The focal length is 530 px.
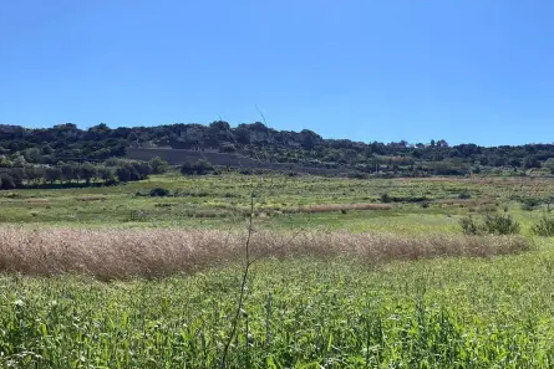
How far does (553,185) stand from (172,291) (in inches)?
2727

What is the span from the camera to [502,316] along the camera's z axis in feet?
21.4

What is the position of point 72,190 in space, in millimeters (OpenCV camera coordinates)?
(-21928, 701, 59414)

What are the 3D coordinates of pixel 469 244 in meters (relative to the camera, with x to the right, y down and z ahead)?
(6.88, 2.14, 18.46)

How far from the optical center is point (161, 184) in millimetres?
64740

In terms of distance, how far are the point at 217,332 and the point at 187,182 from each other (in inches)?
2577

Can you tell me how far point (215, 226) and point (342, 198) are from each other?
2988 centimetres

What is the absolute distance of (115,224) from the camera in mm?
29226

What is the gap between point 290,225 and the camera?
2654 centimetres

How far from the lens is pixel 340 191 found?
204ft

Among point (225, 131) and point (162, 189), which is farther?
point (162, 189)

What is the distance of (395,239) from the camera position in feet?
59.8

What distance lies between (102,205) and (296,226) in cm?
2257

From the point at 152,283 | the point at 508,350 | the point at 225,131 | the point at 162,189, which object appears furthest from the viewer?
the point at 162,189

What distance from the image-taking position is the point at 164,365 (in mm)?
4494

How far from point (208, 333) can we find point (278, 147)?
2.48 m

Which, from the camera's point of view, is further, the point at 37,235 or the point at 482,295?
the point at 37,235

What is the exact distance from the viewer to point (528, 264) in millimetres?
13731

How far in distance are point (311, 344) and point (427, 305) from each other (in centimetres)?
274

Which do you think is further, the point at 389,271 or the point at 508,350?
the point at 389,271

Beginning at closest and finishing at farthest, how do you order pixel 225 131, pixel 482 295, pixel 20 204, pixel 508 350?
pixel 225 131
pixel 508 350
pixel 482 295
pixel 20 204

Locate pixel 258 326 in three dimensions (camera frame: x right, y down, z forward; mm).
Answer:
(-196, 1529, 5740)

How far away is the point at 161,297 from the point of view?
344 inches
